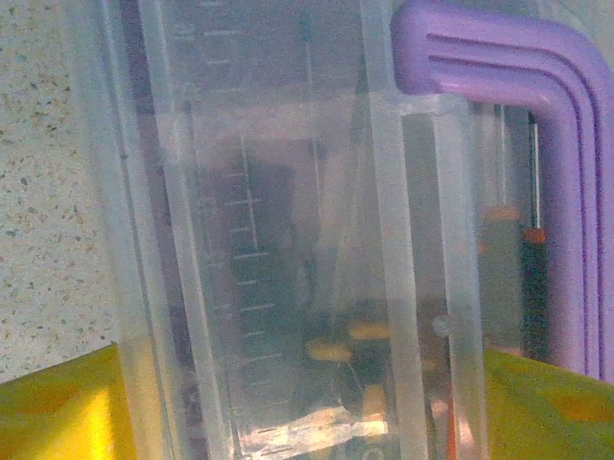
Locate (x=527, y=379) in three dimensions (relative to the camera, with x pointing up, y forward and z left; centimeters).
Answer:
(-2.9, 7.2, -4.3)

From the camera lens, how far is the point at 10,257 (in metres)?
0.179

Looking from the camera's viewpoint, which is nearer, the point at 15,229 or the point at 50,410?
the point at 50,410

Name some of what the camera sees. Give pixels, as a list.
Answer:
- clear lid (288, 192)
- purple handle (566, 192)

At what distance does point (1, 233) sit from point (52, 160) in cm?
4.3

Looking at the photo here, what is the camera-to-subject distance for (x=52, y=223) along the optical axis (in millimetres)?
180

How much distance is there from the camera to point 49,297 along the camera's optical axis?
0.183 m

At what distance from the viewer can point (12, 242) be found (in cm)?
17.8

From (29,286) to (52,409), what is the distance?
150 mm

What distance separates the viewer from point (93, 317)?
0.614ft

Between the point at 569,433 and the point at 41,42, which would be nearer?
the point at 569,433

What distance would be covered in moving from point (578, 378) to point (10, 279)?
0.737ft

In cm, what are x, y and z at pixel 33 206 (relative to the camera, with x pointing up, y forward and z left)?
(1.1, 17.8, 13.2)

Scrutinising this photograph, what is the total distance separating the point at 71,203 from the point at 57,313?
56mm

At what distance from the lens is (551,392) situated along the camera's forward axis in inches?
2.65

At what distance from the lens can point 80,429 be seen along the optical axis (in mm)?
63

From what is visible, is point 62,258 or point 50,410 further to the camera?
point 62,258

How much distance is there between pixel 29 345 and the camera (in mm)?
184
